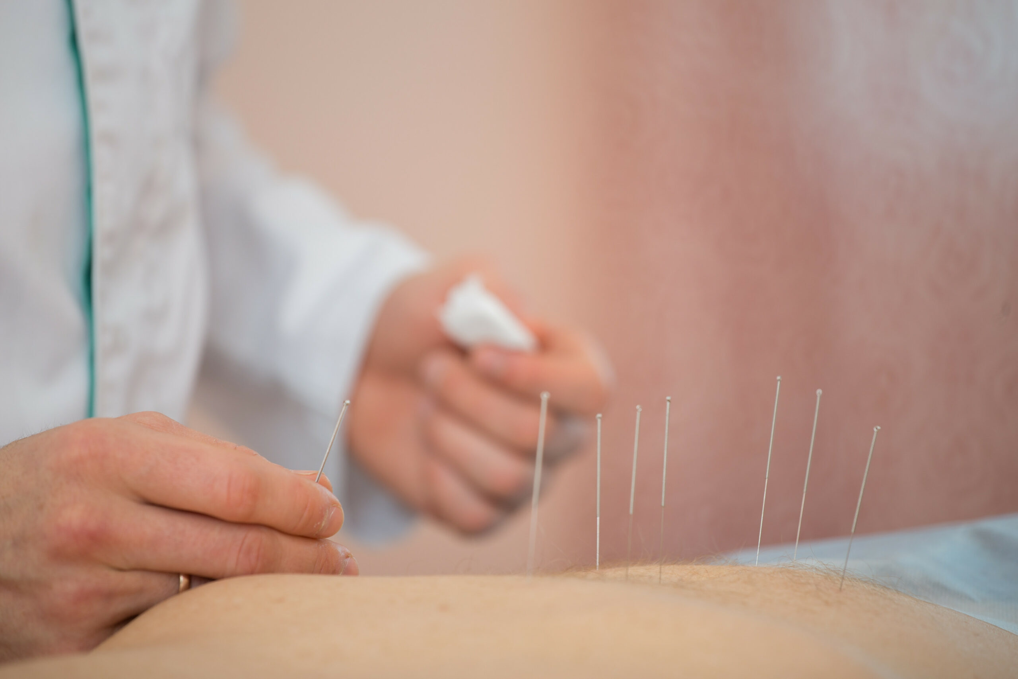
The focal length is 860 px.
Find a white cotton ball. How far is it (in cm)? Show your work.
Pixel: (482, 319)
Edges: (446, 298), (535, 348)
Size in the image = sqrt((535 - 446)^2 + (348 - 298)^2) = 102 px
Real size ≈ 3.9 cm
Distance = focal length * real size / size in the image = 860 * 3.9 / 102 = 32.9 cm
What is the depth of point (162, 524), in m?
0.168
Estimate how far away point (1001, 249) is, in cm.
36.0
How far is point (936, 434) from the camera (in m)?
0.409
